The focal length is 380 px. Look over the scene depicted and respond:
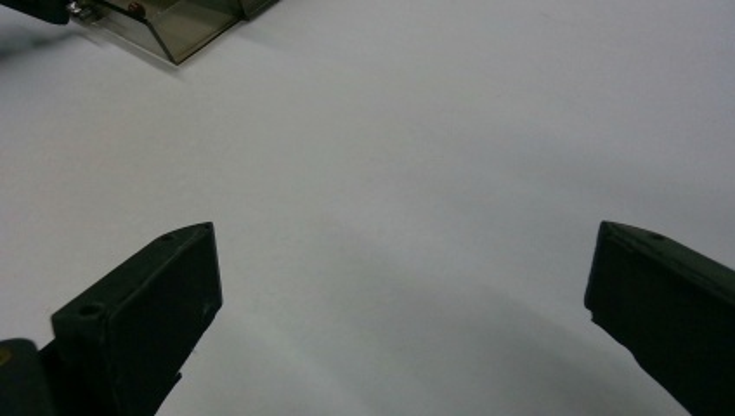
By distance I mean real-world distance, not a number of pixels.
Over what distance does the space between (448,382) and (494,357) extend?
0.017m

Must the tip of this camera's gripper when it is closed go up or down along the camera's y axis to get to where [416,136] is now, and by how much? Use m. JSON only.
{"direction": "up", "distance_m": 0.040}

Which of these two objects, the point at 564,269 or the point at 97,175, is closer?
the point at 564,269

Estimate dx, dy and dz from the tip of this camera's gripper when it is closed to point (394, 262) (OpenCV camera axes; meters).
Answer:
(0.002, 0.014, 0.030)

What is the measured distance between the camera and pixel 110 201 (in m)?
0.187

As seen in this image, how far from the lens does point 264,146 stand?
19.2 cm

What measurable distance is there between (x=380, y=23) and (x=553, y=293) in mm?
196

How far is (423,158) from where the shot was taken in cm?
17.0

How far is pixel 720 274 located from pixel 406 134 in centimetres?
13.2

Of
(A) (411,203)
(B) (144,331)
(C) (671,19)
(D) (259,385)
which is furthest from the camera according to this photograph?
(C) (671,19)

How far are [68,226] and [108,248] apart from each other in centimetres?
3.2

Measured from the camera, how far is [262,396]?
0.122m

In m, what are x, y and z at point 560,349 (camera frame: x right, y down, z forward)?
(0.060, 0.044, 0.116)

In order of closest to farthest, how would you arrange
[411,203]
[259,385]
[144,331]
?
[144,331], [259,385], [411,203]

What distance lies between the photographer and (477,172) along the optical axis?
0.527 ft

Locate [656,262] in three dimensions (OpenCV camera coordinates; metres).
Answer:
(0.054, 0.010, 0.069)

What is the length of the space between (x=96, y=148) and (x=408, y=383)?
0.213 m

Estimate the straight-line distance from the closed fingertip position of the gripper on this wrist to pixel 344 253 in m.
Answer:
0.041

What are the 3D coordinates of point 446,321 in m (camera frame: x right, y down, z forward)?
(0.027, 0.038, 0.126)

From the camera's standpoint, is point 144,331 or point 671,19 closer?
point 144,331

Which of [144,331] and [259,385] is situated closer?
[144,331]

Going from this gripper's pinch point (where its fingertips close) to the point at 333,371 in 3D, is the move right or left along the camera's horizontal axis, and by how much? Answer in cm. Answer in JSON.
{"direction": "left", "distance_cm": 2.0}

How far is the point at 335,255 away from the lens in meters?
0.148

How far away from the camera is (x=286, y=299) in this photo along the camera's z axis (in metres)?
0.140

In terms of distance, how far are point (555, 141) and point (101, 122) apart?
25.4cm

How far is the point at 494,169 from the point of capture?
0.160 m

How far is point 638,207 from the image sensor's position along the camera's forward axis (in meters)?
0.139
